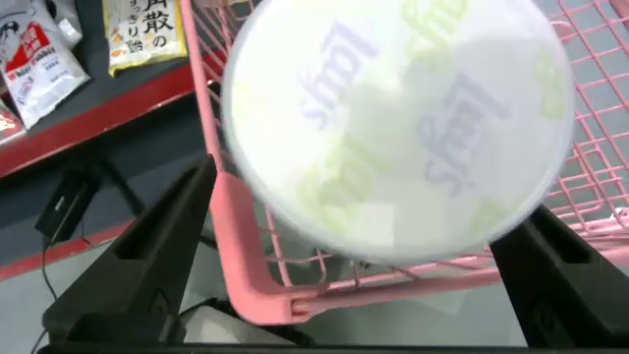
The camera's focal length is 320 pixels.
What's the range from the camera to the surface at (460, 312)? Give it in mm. 764 mm, roughly.
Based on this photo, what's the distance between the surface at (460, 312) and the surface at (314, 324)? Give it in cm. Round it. About 36 cm.
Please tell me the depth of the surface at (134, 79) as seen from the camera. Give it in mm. I'd estimate 487 mm.
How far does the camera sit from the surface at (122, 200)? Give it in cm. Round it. Looks like 94 cm.
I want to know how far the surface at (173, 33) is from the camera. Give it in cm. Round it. The camera is 47 cm from the surface at (173, 33).
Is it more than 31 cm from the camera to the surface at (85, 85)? yes
